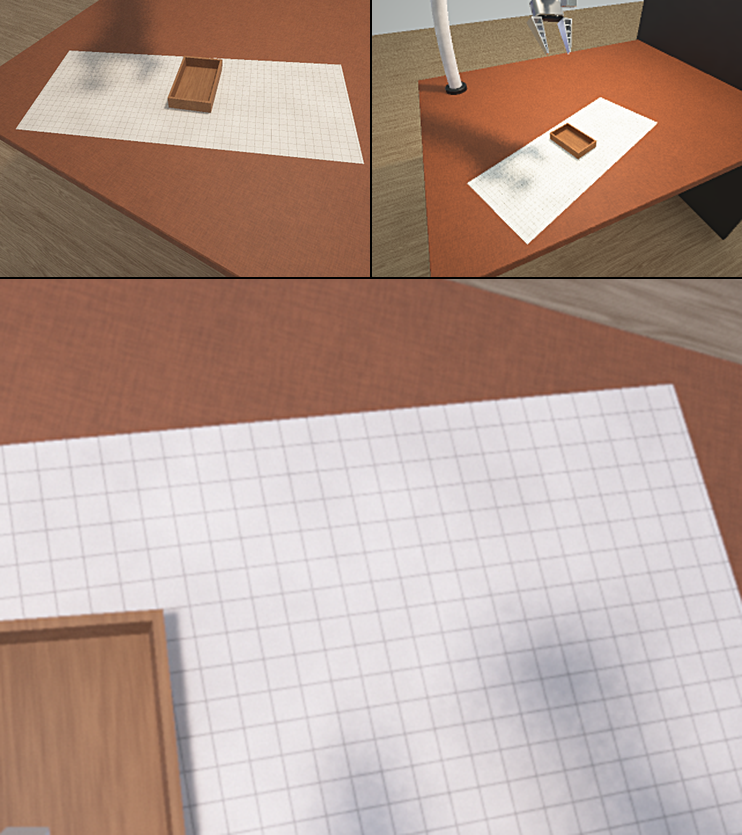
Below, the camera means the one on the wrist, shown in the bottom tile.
1. Depth of the tray @ (77, 773) from the viewer, in inches? No need to be exact. Just the number.
15
2. If I'm looking through this camera, how far away is the point at (164, 329), in inches? No need to be exact. Just the number.
18
3. How far is the point at (481, 551) from me, looking through this camera, in inches? No need to be exact. Just the number.
18
